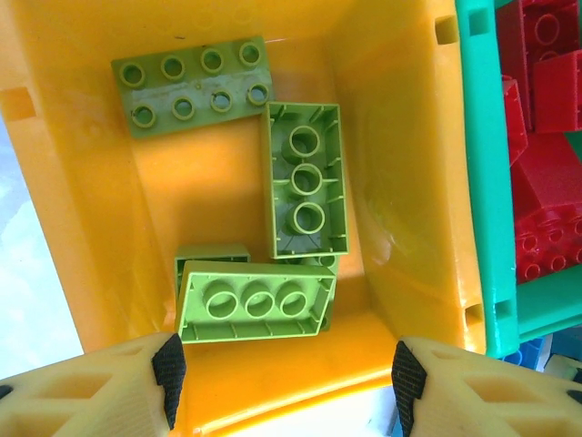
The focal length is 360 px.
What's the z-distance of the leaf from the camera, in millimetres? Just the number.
No leaf in view
